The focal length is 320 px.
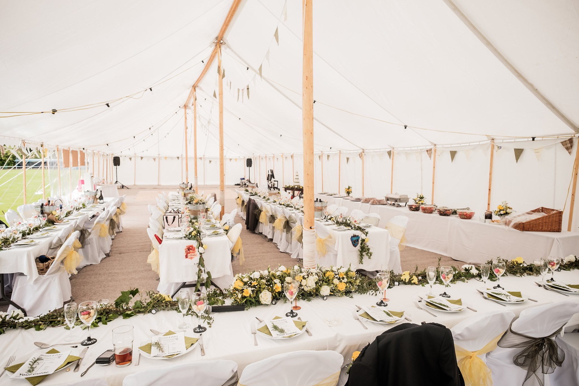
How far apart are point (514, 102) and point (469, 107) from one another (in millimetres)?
583

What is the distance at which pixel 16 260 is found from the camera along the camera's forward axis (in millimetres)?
3555

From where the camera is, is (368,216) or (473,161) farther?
(473,161)

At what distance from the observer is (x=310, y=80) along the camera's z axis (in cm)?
312

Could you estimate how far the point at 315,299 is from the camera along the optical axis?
2303mm

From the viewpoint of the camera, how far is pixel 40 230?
466 centimetres

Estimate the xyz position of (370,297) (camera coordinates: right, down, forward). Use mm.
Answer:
(594, 762, 2361)

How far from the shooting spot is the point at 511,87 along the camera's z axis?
3.82 m

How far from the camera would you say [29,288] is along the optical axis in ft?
11.8

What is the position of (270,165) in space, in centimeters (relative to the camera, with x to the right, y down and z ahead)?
(-112, -162, 1859)

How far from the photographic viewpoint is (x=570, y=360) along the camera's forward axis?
2232mm

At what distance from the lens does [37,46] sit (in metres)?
2.69

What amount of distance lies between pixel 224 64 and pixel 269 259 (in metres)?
4.74

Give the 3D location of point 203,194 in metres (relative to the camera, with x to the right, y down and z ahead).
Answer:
(-2.71, 0.04, 10.18)

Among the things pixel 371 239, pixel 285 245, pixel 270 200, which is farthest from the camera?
pixel 270 200

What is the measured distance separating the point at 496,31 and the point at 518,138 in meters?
2.91

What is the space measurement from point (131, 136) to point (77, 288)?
11012 mm

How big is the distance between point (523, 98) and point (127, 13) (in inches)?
177

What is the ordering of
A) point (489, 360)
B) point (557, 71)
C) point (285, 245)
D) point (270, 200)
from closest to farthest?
1. point (489, 360)
2. point (557, 71)
3. point (285, 245)
4. point (270, 200)

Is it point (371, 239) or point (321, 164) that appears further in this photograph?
point (321, 164)

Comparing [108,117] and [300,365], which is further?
[108,117]

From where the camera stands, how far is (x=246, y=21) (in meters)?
5.17

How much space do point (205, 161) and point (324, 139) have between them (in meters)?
15.3
